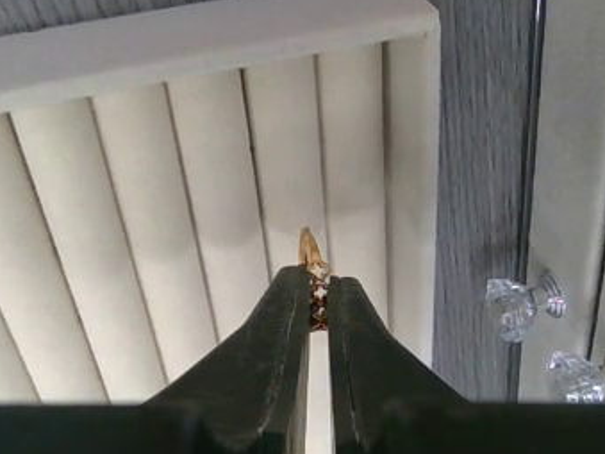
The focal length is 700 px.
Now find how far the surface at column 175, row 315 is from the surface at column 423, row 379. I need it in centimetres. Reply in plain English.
The segment joining the surface at column 423, row 379 and the surface at column 175, row 315 has a length of 9.3 centimetres.
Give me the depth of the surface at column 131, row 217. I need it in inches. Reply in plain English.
The surface at column 131, row 217 lies at roughly 5.9 inches from the camera.
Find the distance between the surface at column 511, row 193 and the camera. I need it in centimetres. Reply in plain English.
Relative to the camera, the surface at column 511, row 193 sits at a depth of 20.0 centimetres.
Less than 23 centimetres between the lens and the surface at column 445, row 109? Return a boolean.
true
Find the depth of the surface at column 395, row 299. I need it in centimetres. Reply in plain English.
Looking through the camera, the surface at column 395, row 299 is about 18.4 centimetres away.
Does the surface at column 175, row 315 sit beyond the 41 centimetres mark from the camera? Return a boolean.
false
